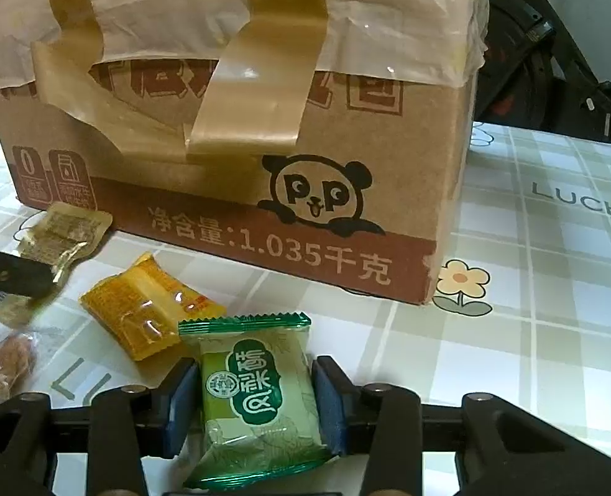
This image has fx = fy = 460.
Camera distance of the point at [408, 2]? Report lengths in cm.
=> The z-distance from the camera to the point at [408, 2] is 13.1 centimetres.
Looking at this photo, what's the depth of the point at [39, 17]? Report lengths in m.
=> The camera sees the point at [39, 17] at a depth of 0.184 metres.
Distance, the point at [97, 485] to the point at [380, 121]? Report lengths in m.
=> The estimated distance from the point at [380, 121] to the point at [97, 485] is 0.142 metres.
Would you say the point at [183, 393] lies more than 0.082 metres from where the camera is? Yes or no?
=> Yes
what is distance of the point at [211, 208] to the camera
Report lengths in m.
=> In camera coordinates, the point at [211, 208] has a depth of 0.215 metres.
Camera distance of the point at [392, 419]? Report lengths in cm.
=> The point at [392, 419] sits 8.2 centimetres from the camera.
